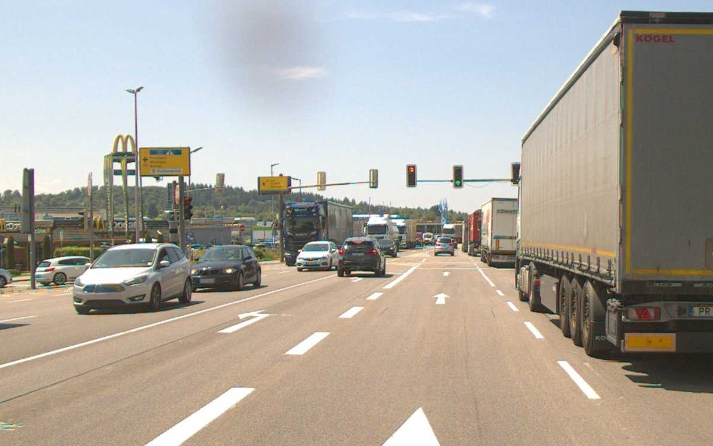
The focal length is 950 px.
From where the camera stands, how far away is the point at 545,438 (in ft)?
24.5

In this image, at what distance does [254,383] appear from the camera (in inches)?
404

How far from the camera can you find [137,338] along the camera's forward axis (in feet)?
49.5

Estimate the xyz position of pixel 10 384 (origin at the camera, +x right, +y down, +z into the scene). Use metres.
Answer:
(-3.55, 1.59, 10.16)

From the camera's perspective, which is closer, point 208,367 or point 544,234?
point 208,367

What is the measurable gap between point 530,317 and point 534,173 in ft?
11.0

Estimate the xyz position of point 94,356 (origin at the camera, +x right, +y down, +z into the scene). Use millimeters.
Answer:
(-3406, 1660, 12747)

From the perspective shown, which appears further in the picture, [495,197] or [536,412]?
[495,197]

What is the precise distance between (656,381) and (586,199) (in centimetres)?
345

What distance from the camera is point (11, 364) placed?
39.3 ft

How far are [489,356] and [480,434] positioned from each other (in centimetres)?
532

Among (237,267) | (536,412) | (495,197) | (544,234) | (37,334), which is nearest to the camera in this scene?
(536,412)

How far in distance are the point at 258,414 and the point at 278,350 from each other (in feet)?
15.7

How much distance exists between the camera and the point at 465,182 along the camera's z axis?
59142 mm

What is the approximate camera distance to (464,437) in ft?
24.8

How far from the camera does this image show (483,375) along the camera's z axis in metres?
11.2

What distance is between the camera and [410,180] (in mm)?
60156

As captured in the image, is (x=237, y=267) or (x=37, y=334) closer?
(x=37, y=334)

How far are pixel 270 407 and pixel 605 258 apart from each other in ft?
14.9

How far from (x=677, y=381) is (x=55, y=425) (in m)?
6.41

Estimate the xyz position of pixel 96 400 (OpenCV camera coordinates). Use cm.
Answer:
(-243, 159, 917)

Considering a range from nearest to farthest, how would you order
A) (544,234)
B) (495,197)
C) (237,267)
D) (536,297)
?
(544,234)
(536,297)
(237,267)
(495,197)

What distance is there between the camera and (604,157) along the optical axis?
37.9ft
